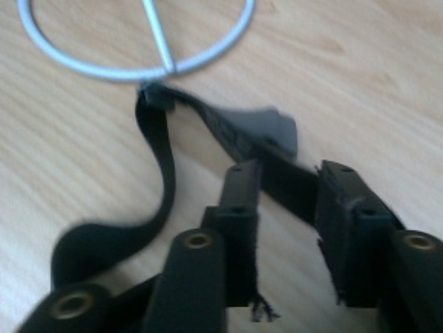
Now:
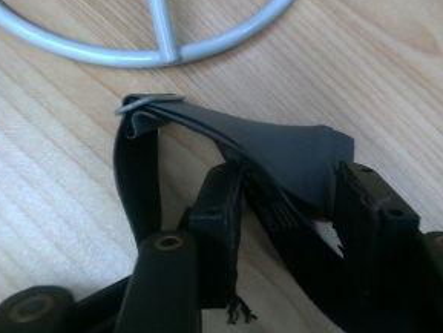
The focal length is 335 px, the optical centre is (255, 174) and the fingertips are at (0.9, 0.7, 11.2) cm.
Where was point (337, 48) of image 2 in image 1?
[276, 57]
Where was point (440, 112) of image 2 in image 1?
[351, 85]
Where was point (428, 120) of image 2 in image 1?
[344, 90]
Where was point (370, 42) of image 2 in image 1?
[296, 51]
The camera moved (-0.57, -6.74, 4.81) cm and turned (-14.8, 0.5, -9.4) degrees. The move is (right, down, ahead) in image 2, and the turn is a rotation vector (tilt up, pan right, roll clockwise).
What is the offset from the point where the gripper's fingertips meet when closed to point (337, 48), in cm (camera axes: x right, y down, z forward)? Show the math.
Match in image 1: (276, 57)
Lens distortion: small
Corrected for the turn = (276, 57) rotated by (14.8, -0.5, 9.4) degrees = (305, -46)
Parallax in y = -46 - 48 = -94 px
Pixels from centre = -46 - 174 = -220 px
Depth = (focal length × move down - pixels from centre × move ahead) / parallax = (335 × (-6.74) - (-220) × 4.81) / (-94) = (-2257.9 - (-1058.2)) / (-94) = -1199.7 / (-94) = 12.8 cm
Right of the camera = (x - centre x) × depth / focal length = (337 - 255) × 12.8 / 335 = 3.1 cm
Down from the camera = (y - centre y) × depth / focal length = (48 - 174) × 12.8 / 335 = -4.8 cm
Offset = (right, down, depth) - fingertips = (3.1, -4.8, 12.8) - (0.9, 0.7, 11.2) = (2.2, -5.5, 1.6) cm
Between the fingers? no
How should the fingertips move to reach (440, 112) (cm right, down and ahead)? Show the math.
Match in image 1: (351, 85)
Lens distortion: small
Corrected for the turn = (351, 85) rotated by (14.8, -0.5, 9.4) degrees = (380, 3)
Parallax in y = 3 - 112 = -109 px
Pixels from centre = 3 - 174 = -171 px
Depth = (focal length × move down - pixels from centre × move ahead) / parallax = (335 × (-6.74) - (-171) × 4.81) / (-109) = (-2257.9 - (-822.51)) / (-109) = -1435.39 / (-109) = 13.2 cm
Right of the camera = (x - centre x) × depth / focal length = (440 - 255) × 13.2 / 335 = 7.3 cm
Down from the camera = (y - centre y) × depth / focal length = (112 - 174) × 13.2 / 335 = -2.4 cm
Offset = (right, down, depth) - fingertips = (7.3, -2.4, 13.2) - (0.9, 0.7, 11.2) = (6.4, -3.1, 2.0) cm
Between the fingers? no
